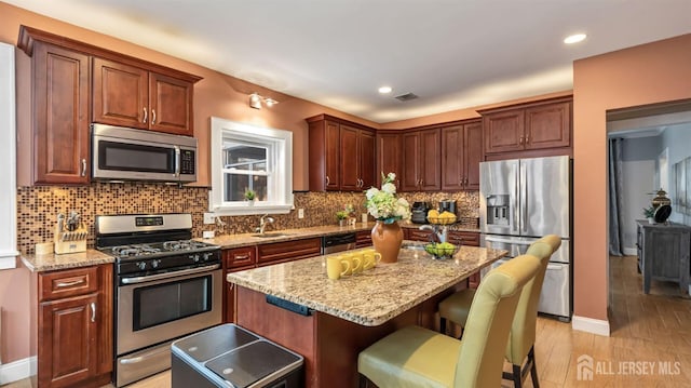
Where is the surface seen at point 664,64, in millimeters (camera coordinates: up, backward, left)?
(1149, -2893, -2829)

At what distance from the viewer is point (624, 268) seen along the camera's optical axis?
19.3 ft

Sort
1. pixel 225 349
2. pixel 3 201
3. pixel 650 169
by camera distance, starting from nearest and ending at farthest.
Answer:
pixel 225 349
pixel 3 201
pixel 650 169

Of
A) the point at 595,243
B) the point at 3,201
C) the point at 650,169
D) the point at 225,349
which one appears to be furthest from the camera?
the point at 650,169

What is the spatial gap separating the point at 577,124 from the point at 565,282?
163 cm

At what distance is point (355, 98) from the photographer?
451cm

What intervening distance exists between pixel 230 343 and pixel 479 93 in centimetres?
409

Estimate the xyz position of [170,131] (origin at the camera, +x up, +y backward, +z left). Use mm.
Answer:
(555, -2889, 1554)

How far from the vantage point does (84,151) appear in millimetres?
2465

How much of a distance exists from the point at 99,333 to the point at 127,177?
3.80 ft

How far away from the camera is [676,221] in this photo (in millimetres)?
5555

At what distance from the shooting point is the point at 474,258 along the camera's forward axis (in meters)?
2.20

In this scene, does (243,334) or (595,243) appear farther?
(595,243)

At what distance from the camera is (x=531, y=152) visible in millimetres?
3865

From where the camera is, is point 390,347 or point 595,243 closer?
point 390,347

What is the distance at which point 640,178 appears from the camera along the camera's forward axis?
23.1ft

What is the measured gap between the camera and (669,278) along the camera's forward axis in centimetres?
438

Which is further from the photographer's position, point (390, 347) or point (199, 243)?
point (199, 243)

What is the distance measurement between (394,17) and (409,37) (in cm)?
35

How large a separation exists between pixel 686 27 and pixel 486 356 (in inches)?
131

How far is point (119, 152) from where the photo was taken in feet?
8.54

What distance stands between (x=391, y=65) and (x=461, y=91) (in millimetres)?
1272

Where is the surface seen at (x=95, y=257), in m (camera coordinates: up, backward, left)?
(-0.44, -2.26, 1.73)
